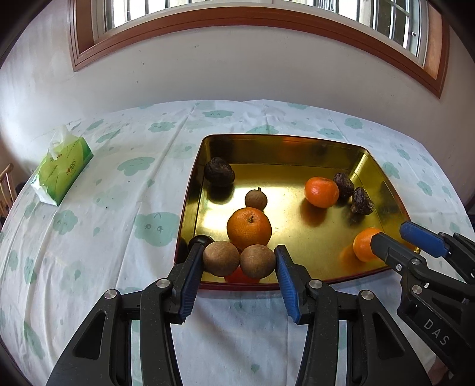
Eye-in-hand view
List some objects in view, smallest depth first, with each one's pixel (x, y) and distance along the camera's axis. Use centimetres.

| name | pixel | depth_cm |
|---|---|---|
| black round fruit | [204, 240] | 15.5 |
| gold metal tray | [321, 241] | 18.1 |
| dark brown dried date | [362, 204] | 18.3 |
| dark brown dried date | [346, 186] | 20.3 |
| dark brown dried date | [218, 172] | 20.9 |

